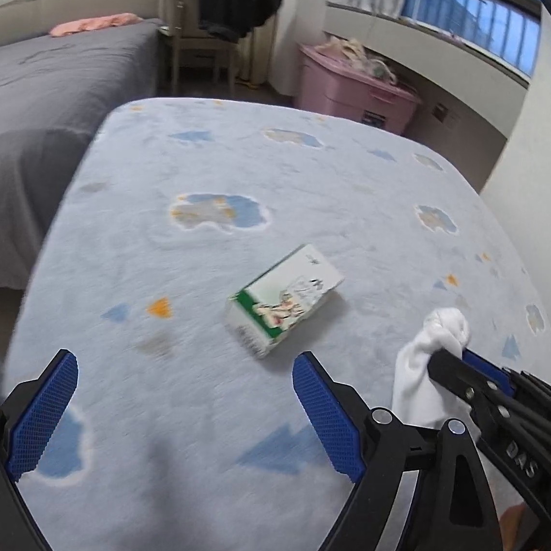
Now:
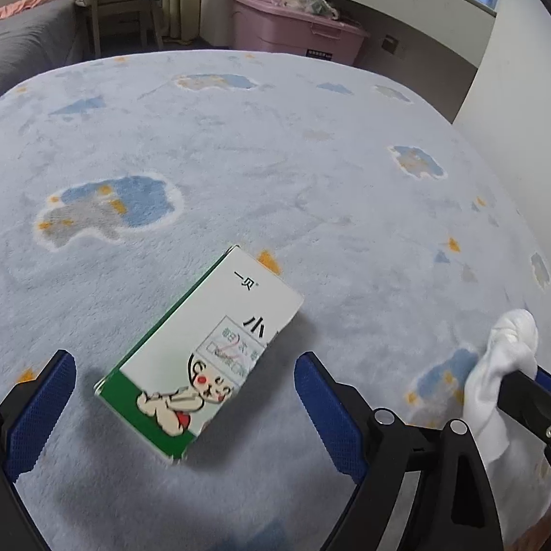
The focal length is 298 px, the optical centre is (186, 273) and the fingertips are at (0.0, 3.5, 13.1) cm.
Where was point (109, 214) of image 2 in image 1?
[223, 216]
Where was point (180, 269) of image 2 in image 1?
[269, 256]
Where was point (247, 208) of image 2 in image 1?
[311, 230]
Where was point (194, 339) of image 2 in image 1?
[283, 283]
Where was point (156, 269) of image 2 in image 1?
[254, 253]
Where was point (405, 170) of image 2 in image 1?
[424, 223]
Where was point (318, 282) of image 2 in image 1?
[351, 280]
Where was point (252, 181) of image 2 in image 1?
[316, 213]
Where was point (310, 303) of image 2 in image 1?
[345, 290]
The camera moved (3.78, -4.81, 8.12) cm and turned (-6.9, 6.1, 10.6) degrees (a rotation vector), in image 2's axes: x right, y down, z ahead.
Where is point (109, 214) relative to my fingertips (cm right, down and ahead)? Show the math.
Match in image 1: (223, 216)
Lens distortion: small
Corrected for the turn = (223, 216) rotated by (6.9, -6.1, -10.6) degrees = (177, 175)
Parallax in x = 177 - 109 = 68 px
Pixels from centre = 177 - 186 = -9 px
Depth = (focal length * move right - pixels from centre * move ahead) / parallax = (298 * 3.78 - (-9) * 8.12) / 68 = (1126.44 - (-73.08)) / 68 = 1199.52 / 68 = 17.6 cm
Right of the camera ~ -4.7 cm
Down from the camera ~ -3.6 cm
Offset = (right, down, depth) - fingertips = (-4.7, -3.6, 17.6) - (0.0, 3.5, 13.1) = (-4.7, -7.1, 4.5) cm
Would closing now pinch that exact spot? no
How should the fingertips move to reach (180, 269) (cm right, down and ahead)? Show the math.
Match in image 1: (269, 256)
Lens distortion: small
Corrected for the turn = (269, 256) rotated by (6.9, -6.1, -10.6) degrees = (229, 208)
Parallax in y = 208 - 269 = -61 px
Pixels from centre = 208 - 273 = -65 px
Depth = (focal length * move down - pixels from centre * move ahead) / parallax = (298 * (-4.81) - (-65) * 8.12) / (-61) = (-1433.38 - (-527.8)) / (-61) = -905.58 / (-61) = 14.8 cm
Right of the camera = (x - centre x) * depth / focal length = (180 - 186) * 14.8 / 298 = -0.3 cm
Down from the camera = (y - centre y) * depth / focal length = (269 - 273) * 14.8 / 298 = -0.2 cm
Offset = (right, down, depth) - fingertips = (-0.3, -0.2, 14.8) - (0.0, 3.5, 13.1) = (-0.3, -3.7, 1.7) cm
Would closing now pinch that exact spot? no
